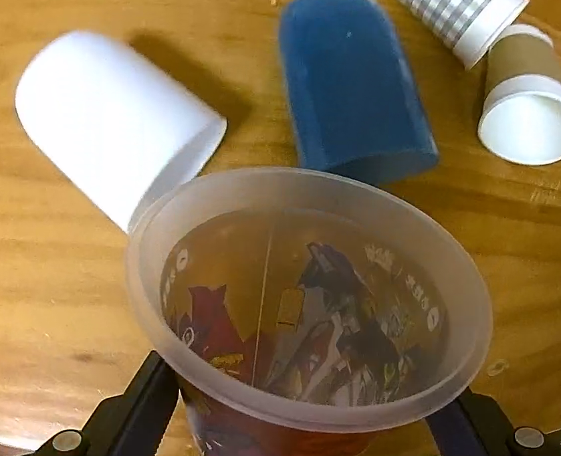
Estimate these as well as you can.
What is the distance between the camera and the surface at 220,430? ~0.092 meters.
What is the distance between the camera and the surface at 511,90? ~0.203 meters.
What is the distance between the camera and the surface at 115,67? ~0.156 meters.
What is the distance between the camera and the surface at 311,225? ~0.126 meters.
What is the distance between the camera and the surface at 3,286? ~0.177 meters.
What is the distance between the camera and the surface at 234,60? ~0.225 meters.
